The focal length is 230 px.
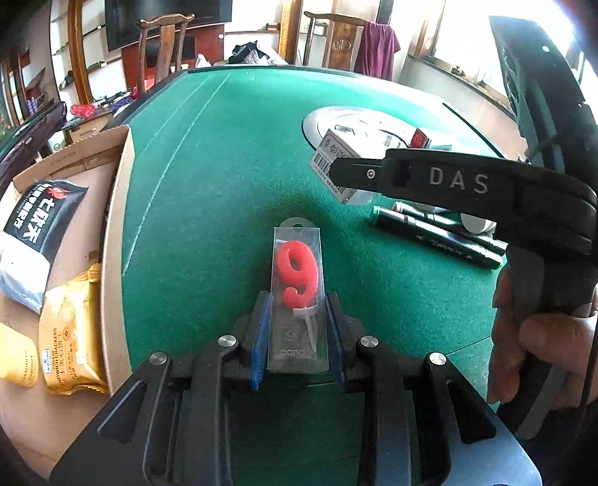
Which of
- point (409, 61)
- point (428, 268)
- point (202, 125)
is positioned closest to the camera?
point (428, 268)

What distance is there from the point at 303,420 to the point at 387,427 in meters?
0.07

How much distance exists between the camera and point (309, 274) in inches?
4.55

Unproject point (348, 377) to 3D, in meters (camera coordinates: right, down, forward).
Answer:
(0.017, 0.044, 0.066)

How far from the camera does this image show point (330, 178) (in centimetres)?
14.3

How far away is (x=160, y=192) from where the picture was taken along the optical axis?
17.7cm

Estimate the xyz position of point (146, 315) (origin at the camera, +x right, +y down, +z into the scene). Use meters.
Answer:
(-0.092, 0.044, 0.116)

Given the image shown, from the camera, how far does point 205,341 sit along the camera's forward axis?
4.48 inches

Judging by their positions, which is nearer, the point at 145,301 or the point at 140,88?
the point at 145,301

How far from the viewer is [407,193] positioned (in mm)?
70

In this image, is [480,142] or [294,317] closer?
[294,317]

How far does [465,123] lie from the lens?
0.47 metres

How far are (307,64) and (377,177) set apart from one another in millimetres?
1312

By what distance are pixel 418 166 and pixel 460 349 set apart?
139 mm

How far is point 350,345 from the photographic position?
0.250ft

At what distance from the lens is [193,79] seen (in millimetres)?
408

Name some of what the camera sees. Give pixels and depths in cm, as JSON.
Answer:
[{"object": "red numeral-nine candle", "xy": [298, 299], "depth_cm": 10.9}]

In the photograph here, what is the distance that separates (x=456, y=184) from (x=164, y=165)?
24.2 centimetres
